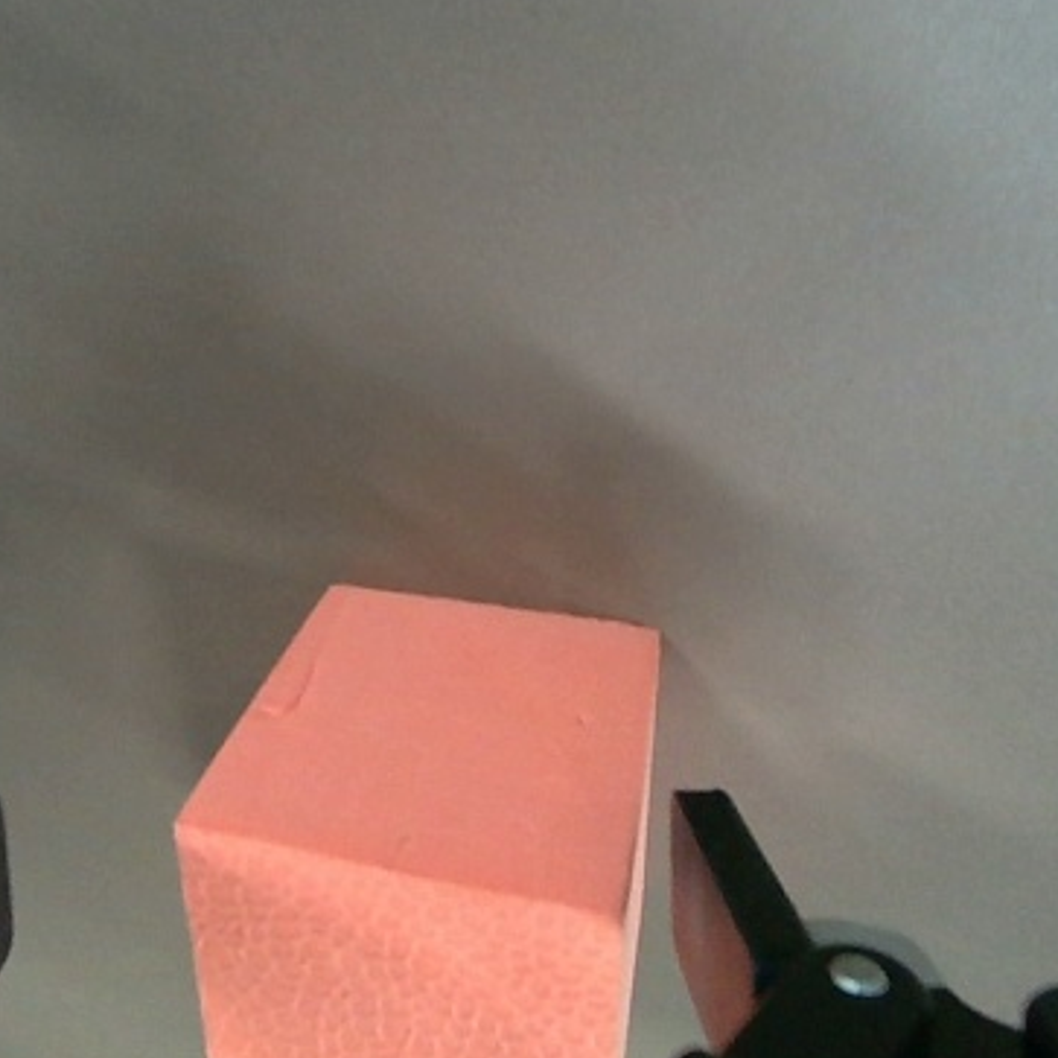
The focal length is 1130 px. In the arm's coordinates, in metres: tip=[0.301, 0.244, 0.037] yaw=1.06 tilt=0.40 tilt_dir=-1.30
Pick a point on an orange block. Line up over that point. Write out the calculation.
Orange block: pixel (426, 846)
Spot straight below the gripper: (344, 808)
Gap right in the image ≈ 0.016 m
Gap up in the image ≈ 0.012 m, ignoring height (the point only appears below the landing spot because of the viewpoint)
Image right, in the arm's axes = (cos(yaw), sin(yaw)) = (cos(1.06), sin(1.06)) = (0.489, 0.872)
Image up, in the arm's axes = (-sin(yaw), cos(yaw)) = (-0.872, 0.489)
Move = gap right × image right + gap up × image up = 0.016 × (0.489, 0.872) + 0.012 × (-0.872, 0.489) = (-0.003, 0.020) m
Target = tip + move = (0.301, 0.244) + (-0.003, 0.020) = (0.298, 0.264) m
Distance to move = √((-0.003)² + 0.020²) = 0.02022 m
Lined up before moving (within 0.02 m)? 0.02022 ≥ 0.02, so no
